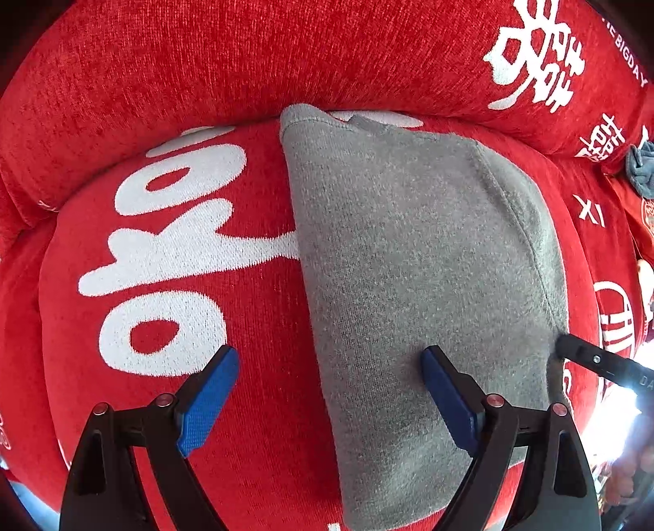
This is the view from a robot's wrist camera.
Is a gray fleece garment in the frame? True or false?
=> True.
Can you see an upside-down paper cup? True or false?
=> False.
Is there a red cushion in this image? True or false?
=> True.
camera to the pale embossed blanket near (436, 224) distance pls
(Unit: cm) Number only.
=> No pale embossed blanket in this image.
